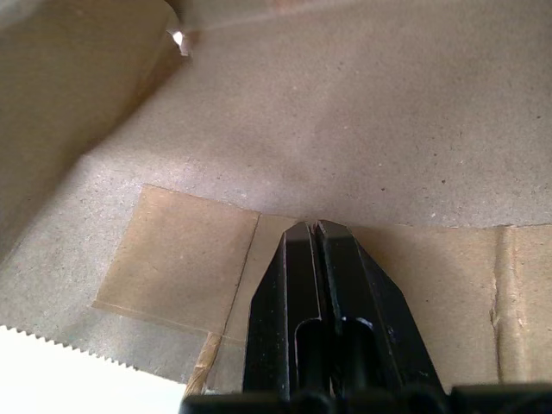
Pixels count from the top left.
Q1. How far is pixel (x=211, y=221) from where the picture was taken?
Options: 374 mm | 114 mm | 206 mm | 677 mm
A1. 114 mm

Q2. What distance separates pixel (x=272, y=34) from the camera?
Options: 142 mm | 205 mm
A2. 142 mm

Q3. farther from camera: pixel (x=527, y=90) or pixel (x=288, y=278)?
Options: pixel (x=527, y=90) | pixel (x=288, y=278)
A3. pixel (x=527, y=90)

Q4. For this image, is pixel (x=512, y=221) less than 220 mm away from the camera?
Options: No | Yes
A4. Yes

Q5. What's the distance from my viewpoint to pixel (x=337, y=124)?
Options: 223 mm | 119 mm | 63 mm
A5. 119 mm

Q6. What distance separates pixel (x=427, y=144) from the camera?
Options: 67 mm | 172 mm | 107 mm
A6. 107 mm

